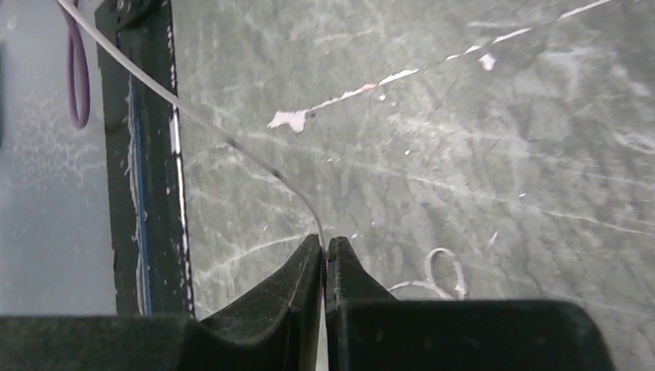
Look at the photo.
point 544,32 distance from lens ... 7.6 inches
range to point 246,238 ... 12.2 inches
3D dist point 536,263 to point 550,18 ... 4.4 inches
closer one (point 201,34, point 550,18) ... point 550,18
point 109,280 observed depth ... 16.6 inches
d(point 109,280, point 544,32) ... 16.5 inches
depth at point 471,78 ... 8.4 inches
point 536,263 distance to camera ... 7.5 inches
